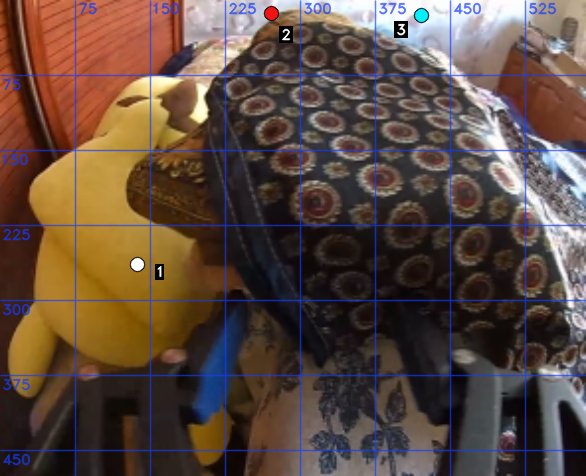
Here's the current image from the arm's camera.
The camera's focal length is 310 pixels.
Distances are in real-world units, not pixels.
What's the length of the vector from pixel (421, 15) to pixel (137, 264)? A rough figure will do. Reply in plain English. It's about 2.05m.
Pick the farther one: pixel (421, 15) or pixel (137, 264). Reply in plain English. That would be pixel (421, 15).
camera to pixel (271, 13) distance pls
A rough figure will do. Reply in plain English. That's 1.49m.
